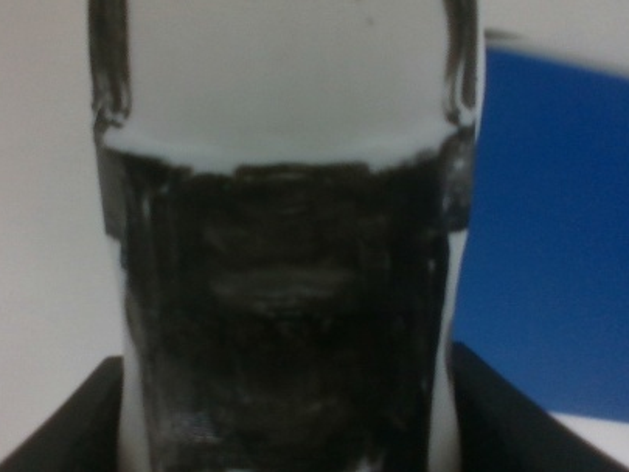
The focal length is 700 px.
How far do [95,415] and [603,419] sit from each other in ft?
0.591

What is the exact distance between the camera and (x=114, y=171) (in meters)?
0.082

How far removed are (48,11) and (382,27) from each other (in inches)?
4.54

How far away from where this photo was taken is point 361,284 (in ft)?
0.250

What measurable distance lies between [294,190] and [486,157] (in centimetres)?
12.8

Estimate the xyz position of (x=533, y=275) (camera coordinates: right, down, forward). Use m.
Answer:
(0.062, 0.011, 0.205)

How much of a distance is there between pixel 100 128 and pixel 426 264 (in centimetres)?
13.3

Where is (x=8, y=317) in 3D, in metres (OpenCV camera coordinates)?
(-0.085, 0.023, 0.191)

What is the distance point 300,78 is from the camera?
73 millimetres

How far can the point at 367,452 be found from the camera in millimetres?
77

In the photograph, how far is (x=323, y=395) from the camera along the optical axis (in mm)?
76

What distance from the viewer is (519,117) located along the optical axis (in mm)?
189

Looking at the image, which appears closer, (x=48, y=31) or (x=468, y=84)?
(x=48, y=31)

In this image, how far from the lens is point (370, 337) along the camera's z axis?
0.077m

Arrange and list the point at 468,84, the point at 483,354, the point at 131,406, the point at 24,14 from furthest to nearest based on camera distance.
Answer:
the point at 483,354, the point at 468,84, the point at 24,14, the point at 131,406

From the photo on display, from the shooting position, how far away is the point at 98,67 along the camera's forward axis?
0.082m

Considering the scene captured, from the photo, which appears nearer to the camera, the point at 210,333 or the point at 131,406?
the point at 210,333

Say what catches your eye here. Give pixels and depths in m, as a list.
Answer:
- shoe (284, 305): 0.074 m
- deep blue mat (611, 242): 0.205 m
